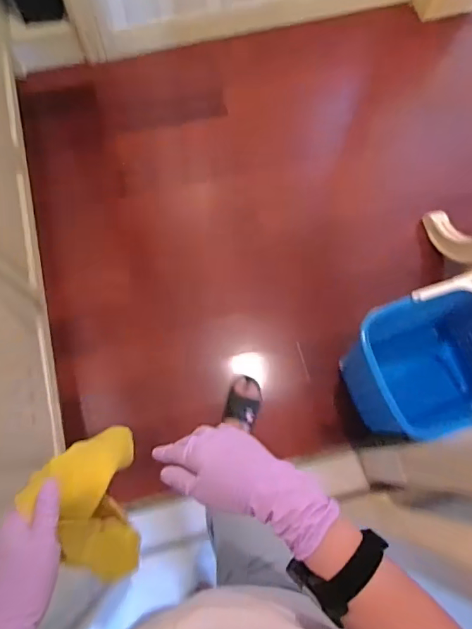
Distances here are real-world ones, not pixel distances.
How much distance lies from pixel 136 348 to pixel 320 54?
4.584 feet

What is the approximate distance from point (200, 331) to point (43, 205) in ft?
2.205

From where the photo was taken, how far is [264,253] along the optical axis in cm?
163.7

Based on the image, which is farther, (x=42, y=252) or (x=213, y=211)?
(x=213, y=211)

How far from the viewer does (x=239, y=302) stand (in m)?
1.614

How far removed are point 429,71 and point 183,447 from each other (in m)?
2.215

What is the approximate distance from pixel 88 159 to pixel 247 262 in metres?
0.676

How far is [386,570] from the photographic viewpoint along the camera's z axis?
403 millimetres

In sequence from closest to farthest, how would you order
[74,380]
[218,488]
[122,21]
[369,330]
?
[218,488], [369,330], [74,380], [122,21]

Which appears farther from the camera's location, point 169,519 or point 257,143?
point 257,143

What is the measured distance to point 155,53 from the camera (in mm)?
1759

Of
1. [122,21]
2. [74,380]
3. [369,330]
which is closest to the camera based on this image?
[369,330]

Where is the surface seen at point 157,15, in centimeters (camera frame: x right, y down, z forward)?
(-27.0, -103.2, 160.0)

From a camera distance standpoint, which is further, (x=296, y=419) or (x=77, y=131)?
(x=77, y=131)

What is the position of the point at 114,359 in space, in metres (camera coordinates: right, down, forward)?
(-0.393, 0.146, 1.495)

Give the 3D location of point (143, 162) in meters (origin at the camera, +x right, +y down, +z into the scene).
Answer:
(-0.336, -0.550, 1.682)

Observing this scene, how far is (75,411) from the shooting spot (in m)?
1.432

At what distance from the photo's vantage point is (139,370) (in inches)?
59.49

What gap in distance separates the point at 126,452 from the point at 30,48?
5.461ft

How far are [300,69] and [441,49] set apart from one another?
26.58 inches

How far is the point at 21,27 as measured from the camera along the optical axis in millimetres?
1597

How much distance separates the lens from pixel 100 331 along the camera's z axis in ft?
4.915

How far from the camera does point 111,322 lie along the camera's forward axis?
1513 mm
